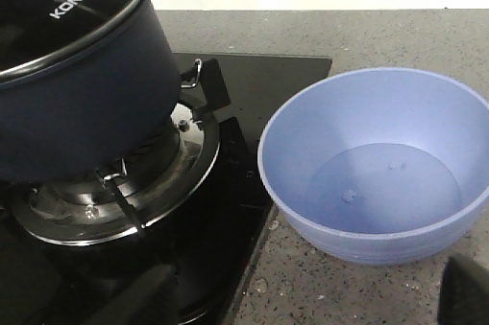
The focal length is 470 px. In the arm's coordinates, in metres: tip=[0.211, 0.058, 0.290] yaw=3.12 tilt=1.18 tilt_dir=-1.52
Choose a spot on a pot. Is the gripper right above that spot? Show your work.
Pot: at (90, 81)
Going straight down, the gripper lands: below the image
Gap right in the image ≈ -0.133 m
Gap up in the image ≈ 0.175 m
Image right, in the arm's axes = (cos(yaw), sin(yaw)) = (cos(3.12), sin(3.12)) = (-1.000, 0.022)
Image up, in the arm's axes = (-sin(yaw), cos(yaw)) = (-0.022, -1.000)
Move = gap right × image right + gap up × image up = -0.133 × (-1.000, 0.022) + 0.175 × (-0.022, -1.000) = (0.129, -0.178) m
Target = tip + move = (0.211, 0.058) + (0.129, -0.178) = (0.340, -0.120) m
Distance to move = √(0.129² + (-0.178)²) = 0.220 m
Lined up (within 0.02 m)? 0.220 ≥ 0.02, so no
